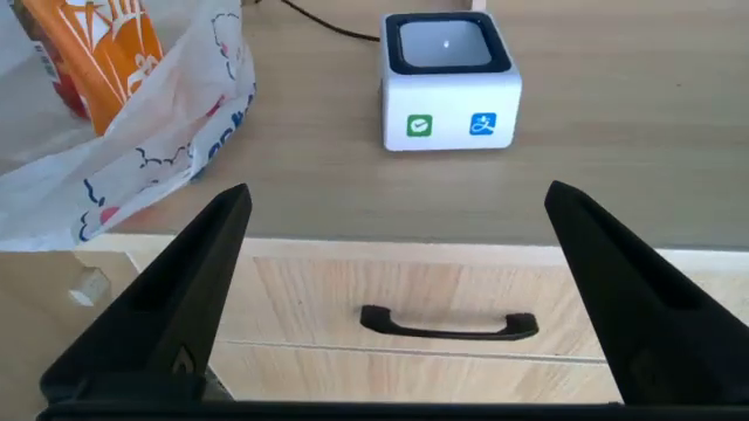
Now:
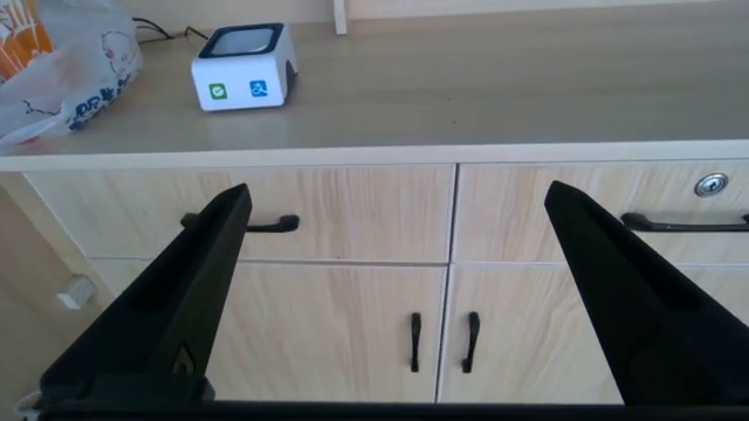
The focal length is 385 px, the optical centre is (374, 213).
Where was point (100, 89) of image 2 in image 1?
[231, 115]
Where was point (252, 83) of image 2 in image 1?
[475, 116]
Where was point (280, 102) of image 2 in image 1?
[507, 143]
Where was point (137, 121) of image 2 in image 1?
[288, 165]
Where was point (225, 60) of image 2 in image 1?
[439, 78]
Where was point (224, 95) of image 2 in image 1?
[426, 131]
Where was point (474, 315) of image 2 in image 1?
hidden
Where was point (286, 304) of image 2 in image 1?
[446, 390]
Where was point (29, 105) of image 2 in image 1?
[144, 154]
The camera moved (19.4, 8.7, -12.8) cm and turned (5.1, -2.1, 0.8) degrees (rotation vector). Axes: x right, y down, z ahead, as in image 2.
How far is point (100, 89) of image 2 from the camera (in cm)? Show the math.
In image 1: (231, 115)
Lens distortion: small
Without the rotation = (231, 115) rotated by (-5.1, 2.1, -0.8) degrees = (248, 154)
Disparity in x = 248 − 100 = 148 px
Pixels from centre = 248 − 374 = -126 px
Depth = (focal length × move right − pixels from centre × move ahead) / disparity = (385 × 19.4 − (-126) × (-12.8)) / 148 = (7469 − 1612.8) / 148 = 5856.2 / 148 = 39.6 cm
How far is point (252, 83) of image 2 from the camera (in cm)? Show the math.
In image 1: (475, 116)
Lens distortion: small
Without the rotation = (475, 116) rotated by (-5.1, 2.1, -0.8) degrees = (487, 149)
Disparity in x = 487 − 252 = 235 px
Pixels from centre = 487 − 374 = 113 px
Depth = (focal length × move right − pixels from centre × move ahead) / disparity = (385 × 19.4 − 113 × (-12.8)) / 235 = (7469 − (-1446.4)) / 235 = 8915.4 / 235 = 37.9 cm
